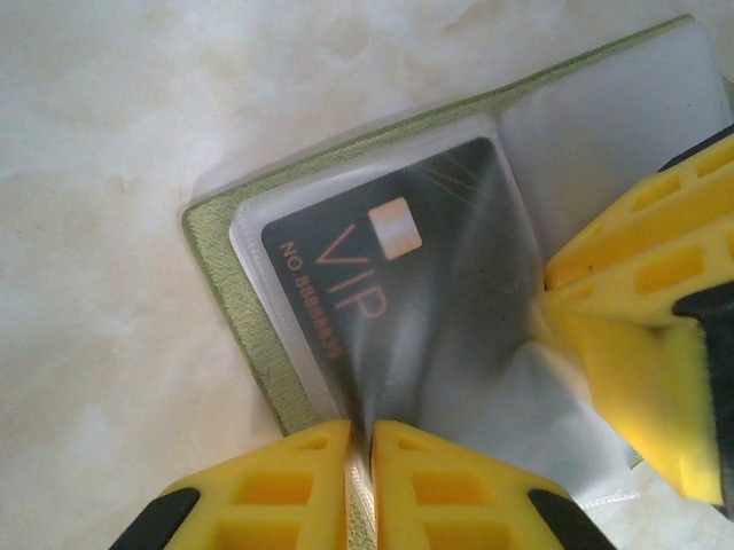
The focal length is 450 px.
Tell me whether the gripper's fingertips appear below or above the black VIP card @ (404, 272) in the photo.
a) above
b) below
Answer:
b)
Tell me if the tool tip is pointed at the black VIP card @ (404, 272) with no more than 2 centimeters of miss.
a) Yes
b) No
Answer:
b)
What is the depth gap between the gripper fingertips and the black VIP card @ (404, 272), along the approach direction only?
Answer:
0.017 meters.
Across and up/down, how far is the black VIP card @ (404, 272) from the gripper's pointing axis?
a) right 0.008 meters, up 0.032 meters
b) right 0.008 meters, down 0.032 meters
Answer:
a)
